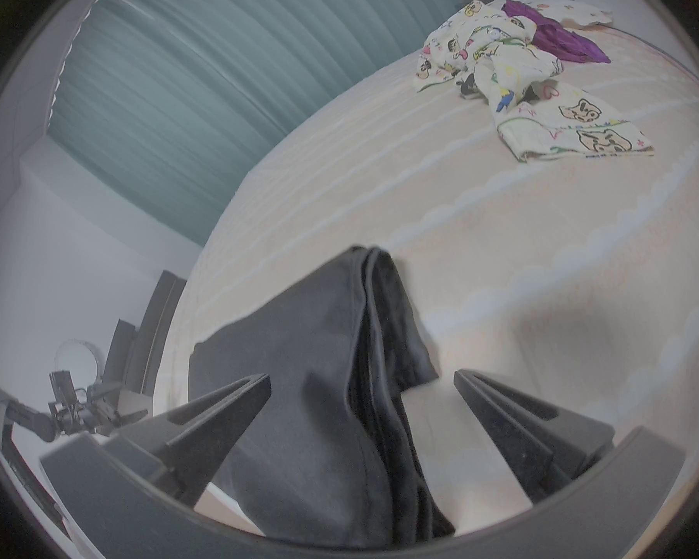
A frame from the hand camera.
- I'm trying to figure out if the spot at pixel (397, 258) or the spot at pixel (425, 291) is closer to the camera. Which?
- The spot at pixel (425, 291).
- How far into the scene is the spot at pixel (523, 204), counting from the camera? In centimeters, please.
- 9.9cm.
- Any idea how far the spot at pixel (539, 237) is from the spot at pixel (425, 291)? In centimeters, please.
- 7.7cm.
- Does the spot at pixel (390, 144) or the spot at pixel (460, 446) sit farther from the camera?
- The spot at pixel (390, 144).
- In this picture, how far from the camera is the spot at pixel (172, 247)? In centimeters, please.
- 170.9cm.
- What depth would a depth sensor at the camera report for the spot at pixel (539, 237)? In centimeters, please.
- 8.7cm.
